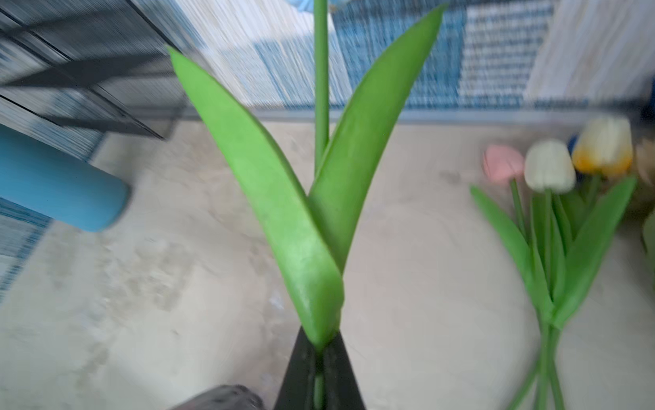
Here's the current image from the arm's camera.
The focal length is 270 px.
The distance from the camera to the spot at (x=490, y=99) is 335 mm.
The depth of the spot at (x=565, y=186) is 238 mm.
In camera coordinates, the spot at (x=416, y=228) has a depth of 297 mm.
The actual distance between the spot at (x=479, y=81) and the spot at (x=416, y=228) is close to 184 mm.
The spot at (x=336, y=292) is at a depth of 78 mm.
The camera depth at the spot at (x=621, y=380) is 212 mm.
The spot at (x=479, y=81) lies at roughly 319 mm from the camera.
